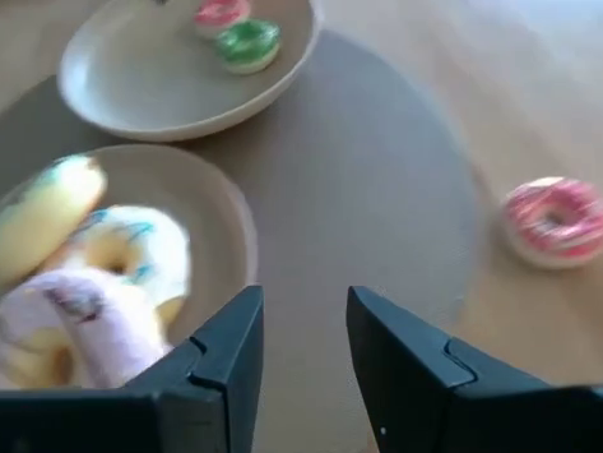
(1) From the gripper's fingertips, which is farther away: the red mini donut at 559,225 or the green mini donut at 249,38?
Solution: the green mini donut
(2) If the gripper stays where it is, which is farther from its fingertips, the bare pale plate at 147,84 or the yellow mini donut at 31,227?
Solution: the bare pale plate
